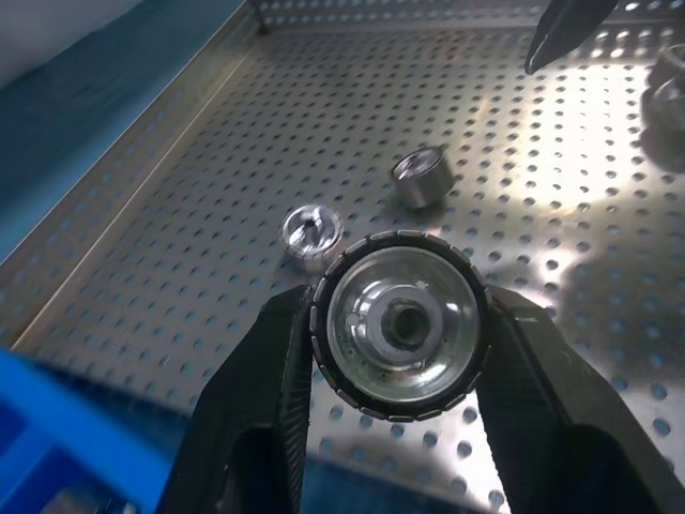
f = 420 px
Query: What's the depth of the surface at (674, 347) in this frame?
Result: Roughly 7.4 in
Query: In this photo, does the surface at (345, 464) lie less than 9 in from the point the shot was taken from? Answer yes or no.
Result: Yes
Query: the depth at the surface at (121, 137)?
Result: Roughly 12.9 in
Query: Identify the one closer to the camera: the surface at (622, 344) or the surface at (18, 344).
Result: The surface at (622, 344)
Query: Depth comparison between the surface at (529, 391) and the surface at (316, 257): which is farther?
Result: The surface at (316, 257)
